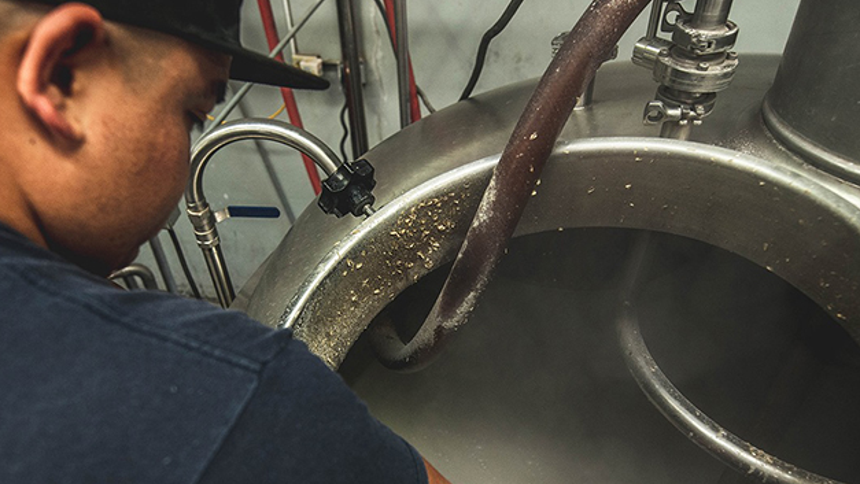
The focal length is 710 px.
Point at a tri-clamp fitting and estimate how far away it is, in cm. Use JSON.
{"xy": [687, 69], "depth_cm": 63.9}
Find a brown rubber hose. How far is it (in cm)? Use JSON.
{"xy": [572, 84], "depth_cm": 65.2}
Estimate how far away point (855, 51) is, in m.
0.609
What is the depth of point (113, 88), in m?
0.509
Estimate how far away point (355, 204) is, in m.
0.695
